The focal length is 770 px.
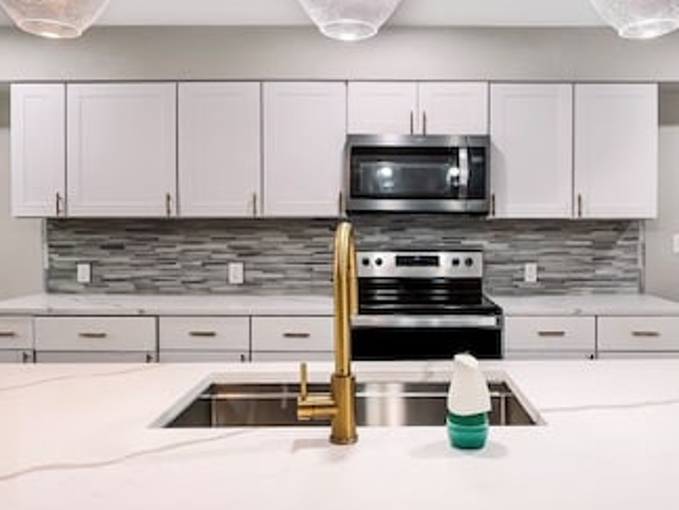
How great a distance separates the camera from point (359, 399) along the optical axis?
5.77 ft

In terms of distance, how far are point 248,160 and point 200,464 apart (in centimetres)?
297

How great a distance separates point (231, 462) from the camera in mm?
1105

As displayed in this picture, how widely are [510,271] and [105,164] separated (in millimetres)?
2202

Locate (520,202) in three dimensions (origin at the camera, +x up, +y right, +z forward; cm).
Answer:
(26, 92, 388)

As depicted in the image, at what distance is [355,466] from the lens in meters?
1.09

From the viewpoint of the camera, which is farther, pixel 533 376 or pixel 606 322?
pixel 606 322

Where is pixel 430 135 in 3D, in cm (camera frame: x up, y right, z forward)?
(58, 45, 382)

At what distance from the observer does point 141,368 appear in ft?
6.18

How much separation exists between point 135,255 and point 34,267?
1.96ft

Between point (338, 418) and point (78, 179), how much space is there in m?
3.14

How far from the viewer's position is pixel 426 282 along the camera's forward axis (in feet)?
13.5

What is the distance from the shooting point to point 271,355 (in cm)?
359

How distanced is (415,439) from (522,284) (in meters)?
3.11

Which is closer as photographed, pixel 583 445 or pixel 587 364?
pixel 583 445

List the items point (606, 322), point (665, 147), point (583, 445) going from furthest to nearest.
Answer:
1. point (665, 147)
2. point (606, 322)
3. point (583, 445)

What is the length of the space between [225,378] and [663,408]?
3.15 feet

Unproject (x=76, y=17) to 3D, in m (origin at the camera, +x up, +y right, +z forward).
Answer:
(0.50, -0.56, 1.71)

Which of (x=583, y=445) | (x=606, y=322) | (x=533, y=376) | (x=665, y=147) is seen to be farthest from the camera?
(x=665, y=147)

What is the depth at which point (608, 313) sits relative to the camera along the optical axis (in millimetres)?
3537

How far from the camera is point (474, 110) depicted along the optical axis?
3903 millimetres

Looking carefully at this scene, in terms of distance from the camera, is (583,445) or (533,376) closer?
(583,445)

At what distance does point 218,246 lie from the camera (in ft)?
14.1
